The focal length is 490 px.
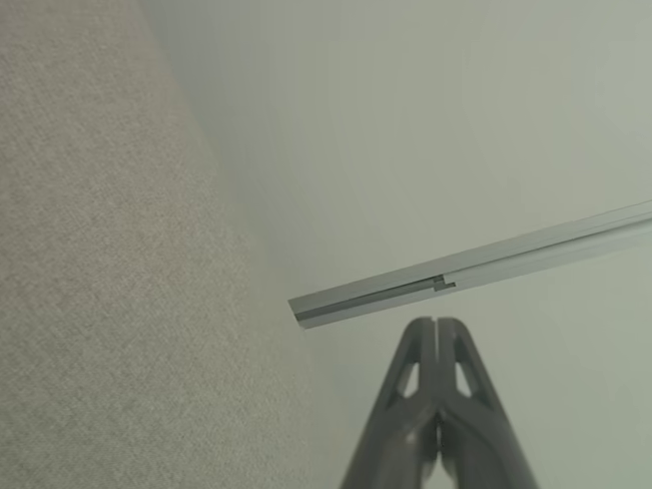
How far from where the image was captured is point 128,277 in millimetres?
266

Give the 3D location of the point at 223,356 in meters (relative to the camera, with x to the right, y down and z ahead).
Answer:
(-0.061, 0.069, 0.319)

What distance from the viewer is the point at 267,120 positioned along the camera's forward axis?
0.71 m

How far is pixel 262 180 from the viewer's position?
2.445 feet

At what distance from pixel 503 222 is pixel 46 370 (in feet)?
2.08

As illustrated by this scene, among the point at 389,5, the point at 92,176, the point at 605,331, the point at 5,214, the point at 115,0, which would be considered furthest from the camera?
the point at 605,331

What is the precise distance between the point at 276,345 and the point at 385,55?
42.7 centimetres

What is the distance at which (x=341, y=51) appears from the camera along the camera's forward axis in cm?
66.3

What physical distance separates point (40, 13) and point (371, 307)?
0.61m

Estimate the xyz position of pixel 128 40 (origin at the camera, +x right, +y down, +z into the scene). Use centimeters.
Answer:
(-11.7, -12.5, 34.7)

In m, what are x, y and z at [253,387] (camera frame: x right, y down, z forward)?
(-0.047, 0.096, 0.342)

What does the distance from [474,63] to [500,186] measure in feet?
0.56

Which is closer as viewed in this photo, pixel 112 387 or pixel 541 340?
pixel 112 387

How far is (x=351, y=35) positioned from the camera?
655 mm

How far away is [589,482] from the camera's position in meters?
0.87

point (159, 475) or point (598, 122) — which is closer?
point (159, 475)

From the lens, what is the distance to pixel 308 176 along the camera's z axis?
0.73 m

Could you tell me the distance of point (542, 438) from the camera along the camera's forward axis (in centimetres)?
85.4

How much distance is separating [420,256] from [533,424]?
41.5 cm

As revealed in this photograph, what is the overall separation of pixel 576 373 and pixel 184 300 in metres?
0.74

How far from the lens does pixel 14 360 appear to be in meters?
0.20

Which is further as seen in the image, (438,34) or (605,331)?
(605,331)

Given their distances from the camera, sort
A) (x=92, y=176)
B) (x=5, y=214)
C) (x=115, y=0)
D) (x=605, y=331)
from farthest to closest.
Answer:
1. (x=605, y=331)
2. (x=115, y=0)
3. (x=92, y=176)
4. (x=5, y=214)
